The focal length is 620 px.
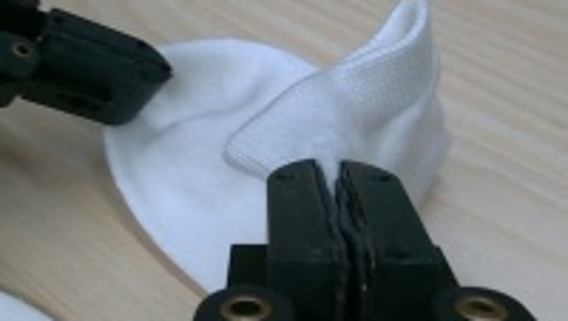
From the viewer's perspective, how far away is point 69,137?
213 mm

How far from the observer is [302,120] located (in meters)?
0.124

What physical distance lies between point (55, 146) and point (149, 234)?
5.2 cm

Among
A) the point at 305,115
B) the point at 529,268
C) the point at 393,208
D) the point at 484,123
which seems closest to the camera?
the point at 393,208

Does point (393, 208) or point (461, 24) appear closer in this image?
point (393, 208)

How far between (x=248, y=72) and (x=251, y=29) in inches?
1.35

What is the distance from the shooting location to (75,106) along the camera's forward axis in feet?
0.588

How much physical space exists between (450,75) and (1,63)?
0.476 feet

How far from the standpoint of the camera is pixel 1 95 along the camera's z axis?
0.530 feet

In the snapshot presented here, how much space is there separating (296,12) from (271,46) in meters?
0.020

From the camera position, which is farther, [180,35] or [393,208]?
[180,35]

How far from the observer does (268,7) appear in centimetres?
24.2

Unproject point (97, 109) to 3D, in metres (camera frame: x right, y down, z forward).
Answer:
(-0.055, -0.015, 0.182)

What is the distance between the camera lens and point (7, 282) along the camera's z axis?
18.5 centimetres

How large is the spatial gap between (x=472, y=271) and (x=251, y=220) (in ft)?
0.218

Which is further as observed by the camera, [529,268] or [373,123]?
[529,268]

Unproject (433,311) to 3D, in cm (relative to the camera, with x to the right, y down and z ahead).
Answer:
(1.7, 1.7, 7.0)

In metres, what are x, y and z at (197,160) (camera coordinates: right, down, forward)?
(-0.027, 0.000, 0.196)

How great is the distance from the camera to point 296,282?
2.96 inches

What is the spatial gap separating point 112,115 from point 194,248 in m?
0.047

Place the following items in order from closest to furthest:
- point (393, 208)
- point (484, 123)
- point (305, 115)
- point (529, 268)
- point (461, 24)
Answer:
point (393, 208) < point (305, 115) < point (529, 268) < point (484, 123) < point (461, 24)

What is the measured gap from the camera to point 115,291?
0.181 metres

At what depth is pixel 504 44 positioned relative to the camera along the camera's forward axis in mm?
226
